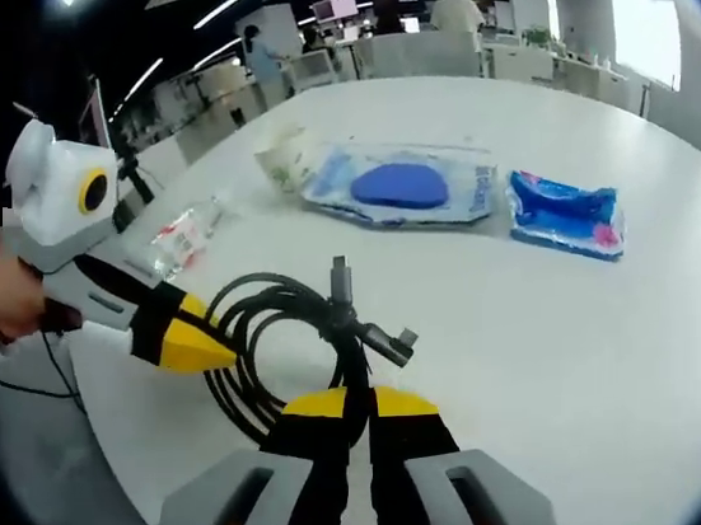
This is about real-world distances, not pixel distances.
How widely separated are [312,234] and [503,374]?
22.2cm

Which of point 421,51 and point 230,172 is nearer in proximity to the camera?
point 230,172

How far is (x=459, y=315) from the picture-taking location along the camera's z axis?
0.18m

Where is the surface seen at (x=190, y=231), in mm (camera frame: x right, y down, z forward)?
(-200, -39, 293)

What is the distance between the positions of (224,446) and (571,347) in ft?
0.86

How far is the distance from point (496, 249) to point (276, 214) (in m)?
0.26

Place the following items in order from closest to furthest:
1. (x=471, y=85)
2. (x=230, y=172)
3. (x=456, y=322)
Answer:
(x=456, y=322) → (x=230, y=172) → (x=471, y=85)

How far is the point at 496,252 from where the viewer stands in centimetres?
20.9

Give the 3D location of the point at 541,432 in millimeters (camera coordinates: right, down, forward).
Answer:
(117, 104, 109)

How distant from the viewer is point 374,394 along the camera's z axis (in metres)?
0.10

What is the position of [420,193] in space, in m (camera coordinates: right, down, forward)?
(0.073, -0.072, 0.269)

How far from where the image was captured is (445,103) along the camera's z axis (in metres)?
0.50

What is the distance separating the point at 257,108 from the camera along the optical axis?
3.58 meters

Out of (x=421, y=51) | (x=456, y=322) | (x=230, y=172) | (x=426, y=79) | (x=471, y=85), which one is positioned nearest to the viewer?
(x=456, y=322)

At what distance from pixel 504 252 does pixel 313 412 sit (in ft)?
0.67

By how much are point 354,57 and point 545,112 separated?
3.47 metres

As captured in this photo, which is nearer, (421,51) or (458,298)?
(458,298)

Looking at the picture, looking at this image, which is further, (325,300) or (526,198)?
(526,198)

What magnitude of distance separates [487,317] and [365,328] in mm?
105

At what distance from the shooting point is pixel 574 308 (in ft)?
0.50

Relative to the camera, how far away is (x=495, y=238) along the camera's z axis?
0.721ft

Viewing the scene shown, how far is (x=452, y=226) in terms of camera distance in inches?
9.52

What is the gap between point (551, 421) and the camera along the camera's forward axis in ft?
0.36
